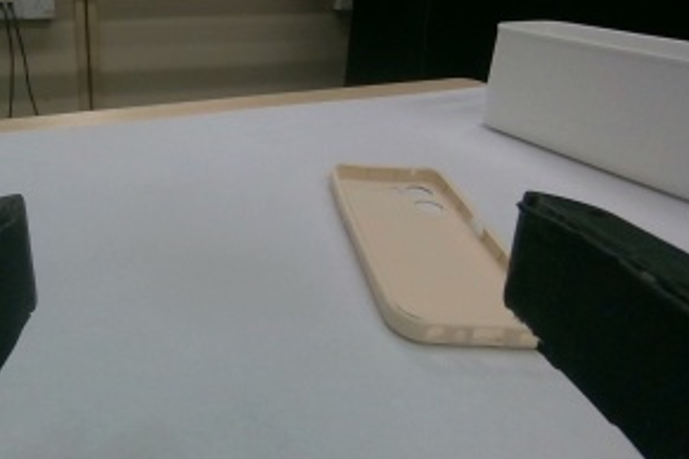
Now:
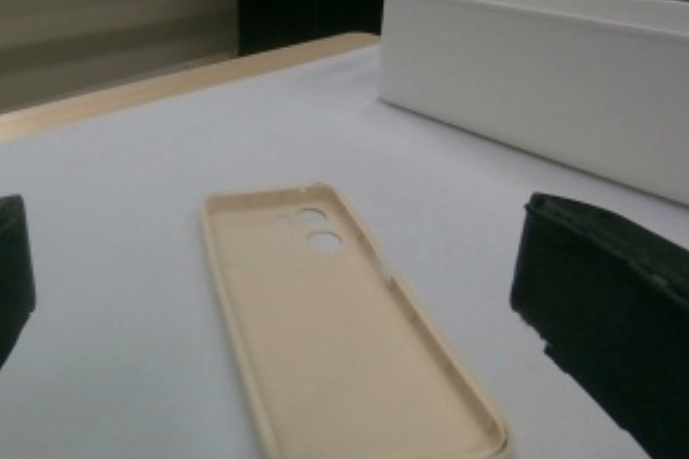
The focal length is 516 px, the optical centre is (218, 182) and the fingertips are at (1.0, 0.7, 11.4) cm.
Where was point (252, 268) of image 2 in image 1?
[371, 214]
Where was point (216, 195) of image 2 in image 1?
[344, 164]
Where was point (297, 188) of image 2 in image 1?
[409, 169]
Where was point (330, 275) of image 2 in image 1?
[433, 226]
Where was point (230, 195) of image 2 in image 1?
[355, 166]
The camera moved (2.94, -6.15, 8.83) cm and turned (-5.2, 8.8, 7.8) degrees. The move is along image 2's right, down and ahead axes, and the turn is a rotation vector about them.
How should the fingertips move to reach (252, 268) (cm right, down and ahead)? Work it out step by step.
Match in image 1: (371, 214)
Lens distortion: small
Corrected for the turn = (371, 214) rotated by (5.2, -8.8, -7.8) degrees = (288, 152)
Parallax in y = 152 - 268 = -116 px
Pixels from centre = 152 - 182 = -30 px
Depth = (focal length · move down - pixels from centre · move ahead) / parallax = (516 · (-6.15) - (-30) · 8.83) / (-116) = (-3173.4 - (-264.9)) / (-116) = -2908.5 / (-116) = 25.1 cm
Right of the camera = (x - centre x) · depth / focal length = (252 - 218) · 25.1 / 516 = 1.7 cm
Down from the camera = (y - centre y) · depth / focal length = (268 - 182) · 25.1 / 516 = 4.2 cm
Offset = (right, down, depth) - fingertips = (1.7, 4.2, 25.1) - (1.0, 0.7, 11.4) = (0.7, 3.5, 13.7) cm
If I closed now, would that point be between the fingertips? no
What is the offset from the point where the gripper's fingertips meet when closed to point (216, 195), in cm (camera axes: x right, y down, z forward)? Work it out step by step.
Match in image 1: (344, 164)
Lens distortion: small
Corrected for the turn = (344, 164) rotated by (5.2, -8.8, -7.8) degrees = (257, 107)
Parallax in y = 107 - 195 = -88 px
Pixels from centre = 107 - 182 = -75 px
Depth = (focal length · move down - pixels from centre · move ahead) / parallax = (516 · (-6.15) - (-75) · 8.83) / (-88) = (-3173.4 - (-662.25)) / (-88) = -2511.15 / (-88) = 28.5 cm
Right of the camera = (x - centre x) · depth / focal length = (216 - 218) · 28.5 / 516 = -0.1 cm
Down from the camera = (y - centre y) · depth / focal length = (195 - 182) · 28.5 / 516 = 0.7 cm
Offset = (right, down, depth) - fingertips = (-0.1, 0.7, 28.5) - (1.0, 0.7, 11.4) = (-1.1, 0.0, 17.1) cm
If I closed now, would that point be between the fingertips? no
